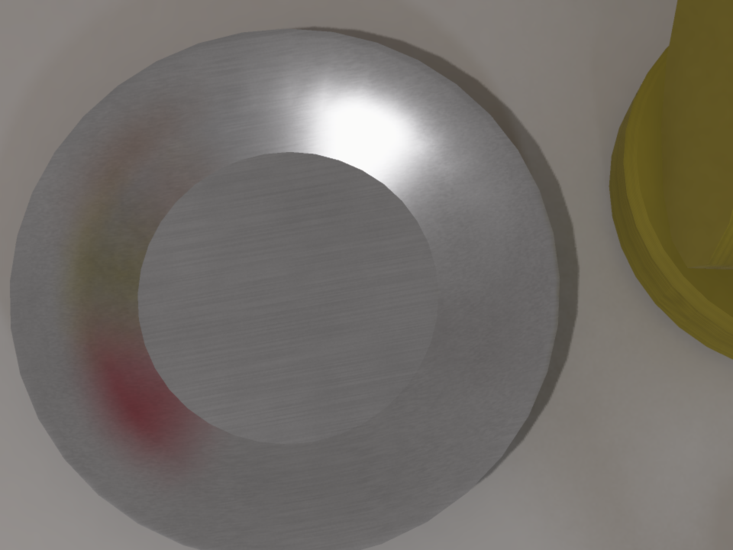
pixel [432, 503] depth value: 43.1 centimeters
pixel [590, 548] to the plate at [284, 293] dist: 14.7 centimeters
estimated 3D distance, pixel [432, 503] to pixel [220, 488]: 7.6 centimeters
distance between pixel [62, 506] and pixel [370, 299]: 13.7 centimeters
real distance pixel [729, 532] to pixel [589, 12]: 21.2 centimeters
range to the plate at [284, 293]: 47.0 centimeters
